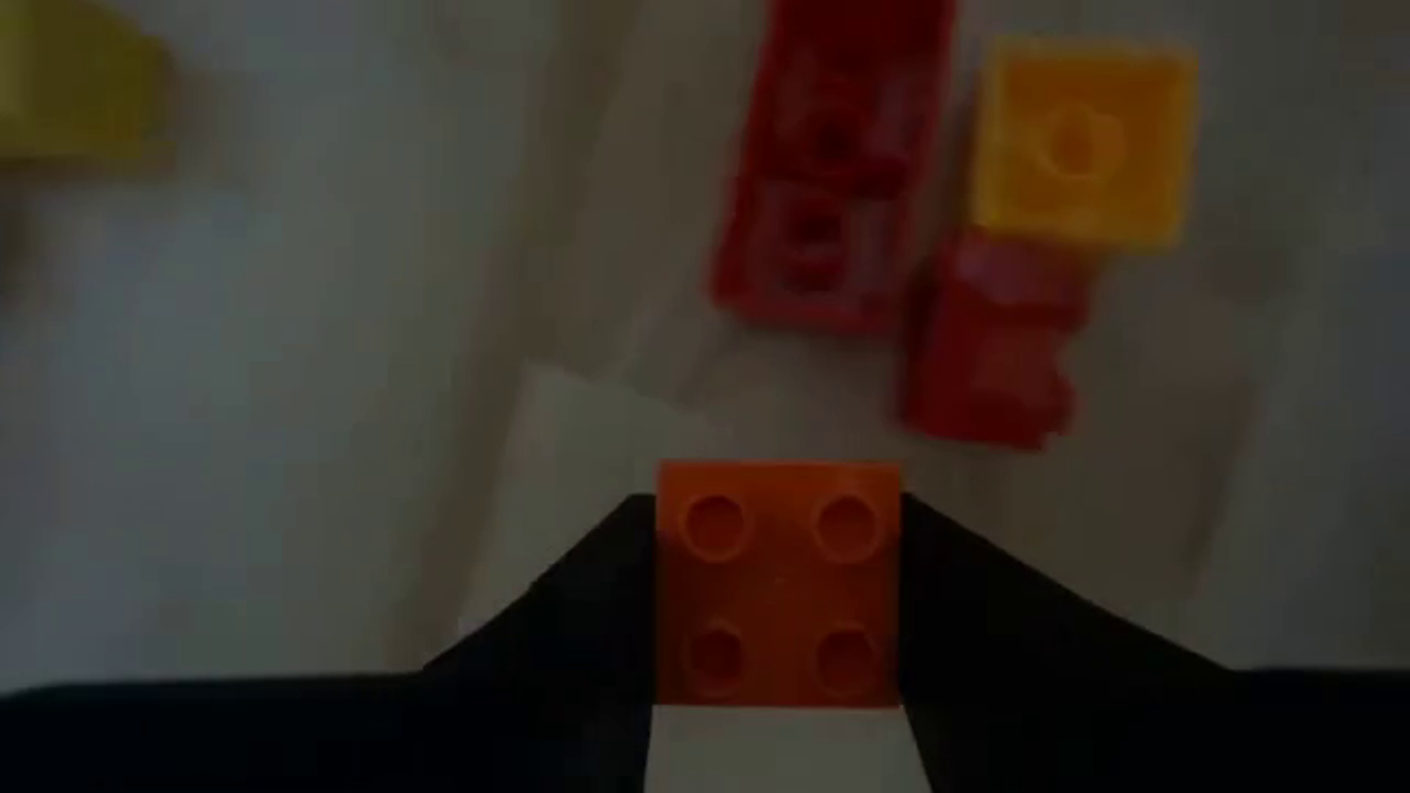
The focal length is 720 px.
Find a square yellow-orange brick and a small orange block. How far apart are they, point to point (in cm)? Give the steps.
Square yellow-orange brick: pixel (1085, 102), depth ≈ 11.7 cm
Small orange block: pixel (776, 529), depth ≈ 8.8 cm
Gap in the image plane ≈ 8.5 cm
Depth gap = 11.7 − 8.8 = 2.9 cm
Total distance = √(gap in the image plane² + depth gap²) = √(8.5² + 2.9²) = 9.0 cm
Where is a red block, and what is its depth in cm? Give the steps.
Pixel: (844, 106)
Edges: (742, 139), (922, 173)
Span in the image = √((922 − 742)² + (173 − 139)²) = 183 px
Real span ≈ 3.1 cm
Depth = focal length × real span / span in the image = 720 × 3.1 / 183 = 12.2 cm
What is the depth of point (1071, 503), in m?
0.138
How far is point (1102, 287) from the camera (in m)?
0.138
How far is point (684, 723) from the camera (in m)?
0.147
